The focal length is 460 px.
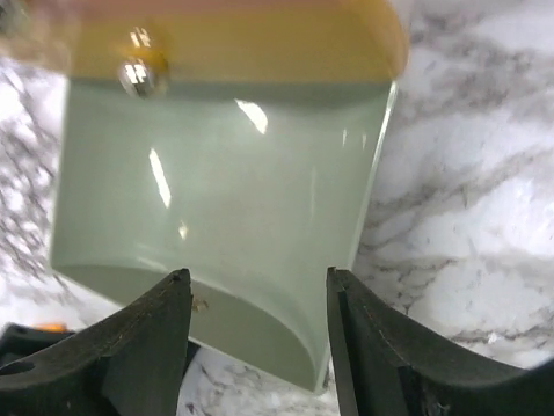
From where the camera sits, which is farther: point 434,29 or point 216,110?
point 216,110

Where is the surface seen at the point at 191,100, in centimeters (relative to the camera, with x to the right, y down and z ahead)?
(-6.3, -7.9, 33.8)

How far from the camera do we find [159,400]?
10.6cm

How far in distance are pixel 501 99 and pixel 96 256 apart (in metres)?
0.306

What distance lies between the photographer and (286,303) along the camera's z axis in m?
0.317

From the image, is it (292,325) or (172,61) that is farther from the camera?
(292,325)

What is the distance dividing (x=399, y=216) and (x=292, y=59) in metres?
0.146

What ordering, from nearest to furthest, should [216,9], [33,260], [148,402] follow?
[148,402], [216,9], [33,260]

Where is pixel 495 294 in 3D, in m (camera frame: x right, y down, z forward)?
(0.133, 0.053, 0.274)

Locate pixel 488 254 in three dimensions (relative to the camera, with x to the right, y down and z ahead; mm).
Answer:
(129, 28, 276)

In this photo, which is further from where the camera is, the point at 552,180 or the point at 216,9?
the point at 552,180

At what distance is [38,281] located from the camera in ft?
1.428

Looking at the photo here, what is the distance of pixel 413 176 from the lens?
0.967ft

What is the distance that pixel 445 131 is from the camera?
0.287 m

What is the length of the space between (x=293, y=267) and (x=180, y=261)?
9.7 centimetres

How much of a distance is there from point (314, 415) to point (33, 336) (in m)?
0.196

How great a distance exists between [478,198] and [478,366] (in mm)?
230

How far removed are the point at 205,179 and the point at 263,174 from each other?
49 millimetres

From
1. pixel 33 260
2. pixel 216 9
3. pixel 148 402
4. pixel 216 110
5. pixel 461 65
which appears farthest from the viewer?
pixel 33 260

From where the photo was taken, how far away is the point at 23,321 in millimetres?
444

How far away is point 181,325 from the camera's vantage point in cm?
13.3

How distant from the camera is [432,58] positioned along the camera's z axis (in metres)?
0.291

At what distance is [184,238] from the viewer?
35.5 centimetres
